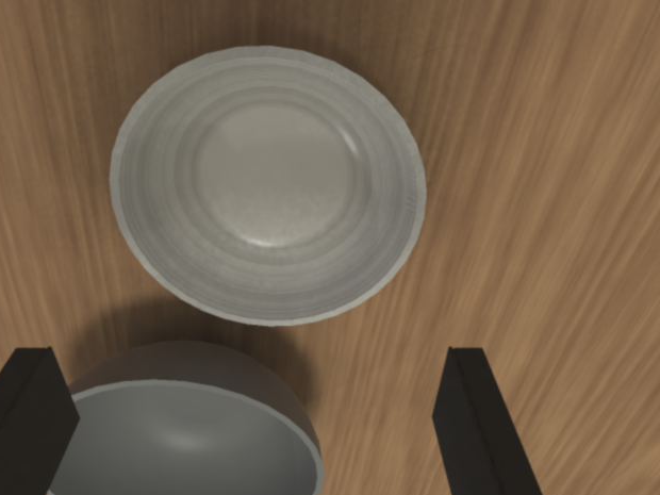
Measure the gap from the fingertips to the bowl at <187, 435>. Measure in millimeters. 193 mm.
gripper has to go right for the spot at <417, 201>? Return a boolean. True
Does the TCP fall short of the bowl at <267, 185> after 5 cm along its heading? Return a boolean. True
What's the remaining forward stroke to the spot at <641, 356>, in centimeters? 10.1 cm.
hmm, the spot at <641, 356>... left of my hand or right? Right.
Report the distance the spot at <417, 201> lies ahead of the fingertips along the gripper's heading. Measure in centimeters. 7.5 cm.
